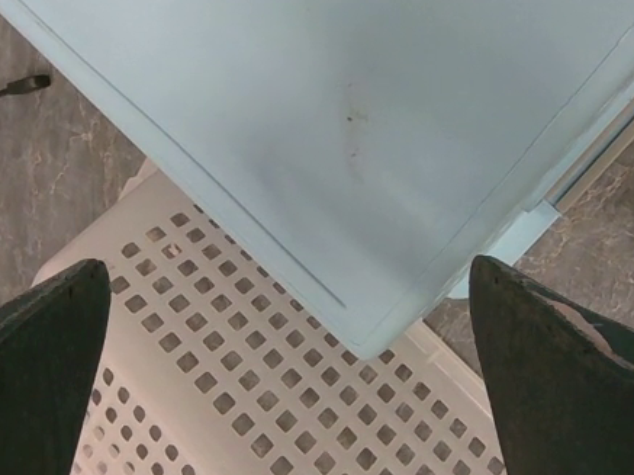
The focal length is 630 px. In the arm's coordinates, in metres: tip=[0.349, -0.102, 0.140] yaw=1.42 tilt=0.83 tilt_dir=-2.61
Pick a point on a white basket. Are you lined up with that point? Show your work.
White basket: at (256, 436)
Going straight down, the gripper lands at: (365, 224)
Error right in the image: about -0.043 m
Error up in the image: about -0.089 m
Image right, in the arm's axes = (cos(yaw), sin(yaw)) = (cos(1.42), sin(1.42)) = (0.150, 0.989)
Image up, in the arm's axes = (-sin(yaw), cos(yaw)) = (-0.989, 0.150)
Move = error right * image right + error up * image up = -0.043 * (0.150, 0.989) + (-0.089) * (-0.989, 0.150) = (0.082, -0.056) m
Target = tip + move = (0.349, -0.102) + (0.082, -0.056) = (0.431, -0.158) m
Length of the move = sqrt(0.082^2 + (-0.056)^2) = 0.099 m
Lined up (within 0.02 m)? 0.099 >= 0.02, so no
